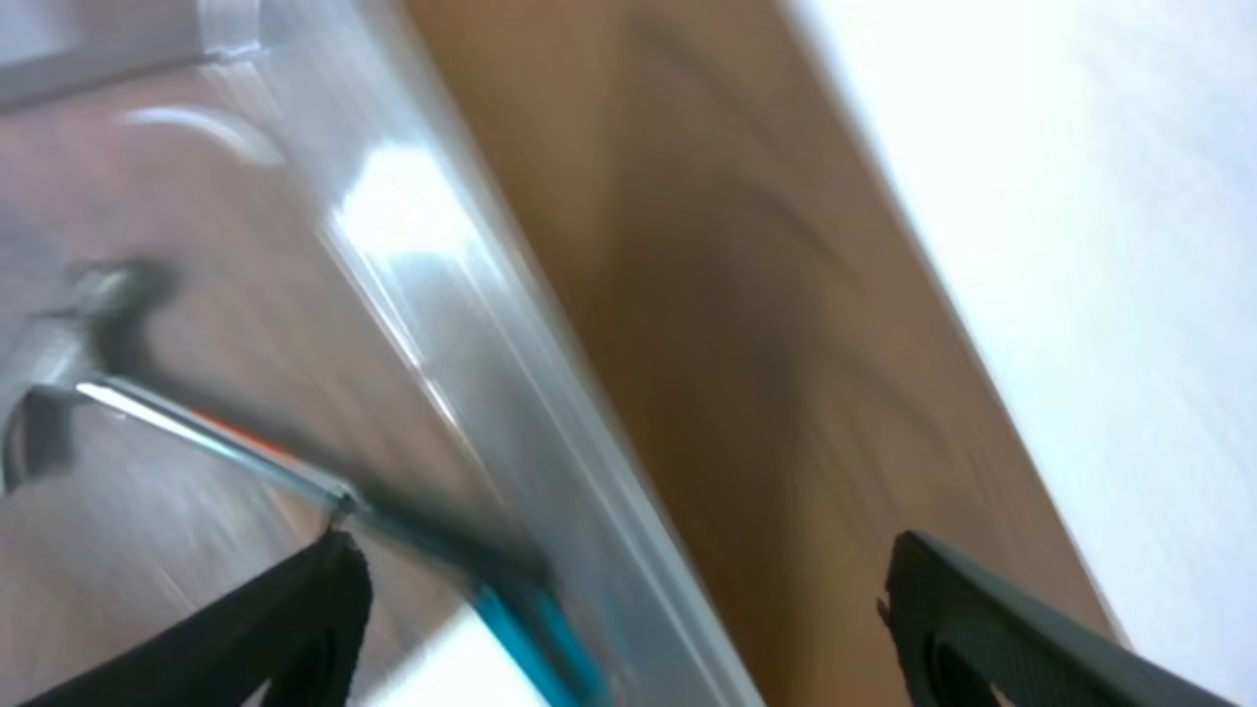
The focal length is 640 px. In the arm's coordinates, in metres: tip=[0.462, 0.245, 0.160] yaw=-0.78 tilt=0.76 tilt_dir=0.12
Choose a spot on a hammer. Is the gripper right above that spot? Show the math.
Hammer: at (59, 374)
Spot straight below the gripper: (397, 497)
Gap right in the picture ~ -0.102 m
Gap up in the picture ~ 0.041 m
Picture right, in the arm's axes = (cos(yaw), sin(yaw)) = (cos(-0.78), sin(-0.78)) = (0.711, -0.703)
Picture up, in the arm's axes = (-sin(yaw), cos(yaw)) = (0.703, 0.711)
Move = gap right * picture right + gap up * picture up = -0.102 * (0.711, -0.703) + 0.041 * (0.703, 0.711) = (-0.044, 0.101) m
Goal = tip + move = (0.462, 0.245) + (-0.044, 0.101) = (0.418, 0.346) m
Length of the move = sqrt((-0.044)**2 + 0.101**2) = 0.110 m
Lined up (within 0.02 m)? 0.110 >= 0.02, so no
